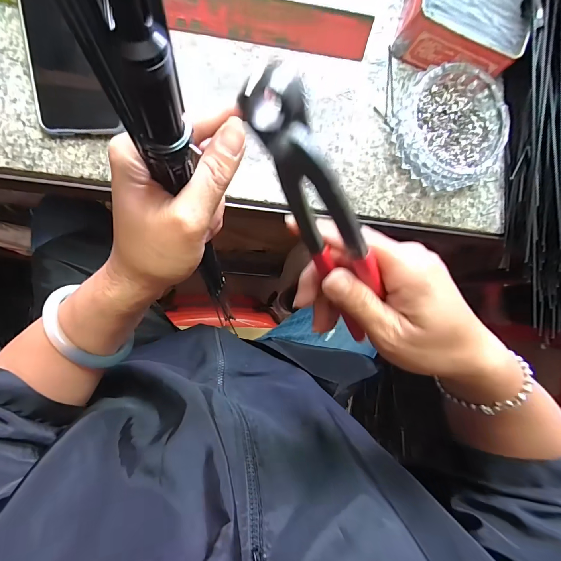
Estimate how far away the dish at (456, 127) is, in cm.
33.5
